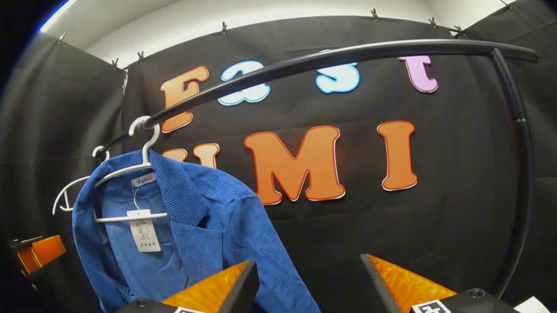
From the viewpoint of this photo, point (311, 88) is 855 millimetres away.
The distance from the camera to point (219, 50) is 960 millimetres.
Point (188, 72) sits 967 millimetres from the camera.
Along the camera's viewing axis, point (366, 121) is 810 millimetres out.
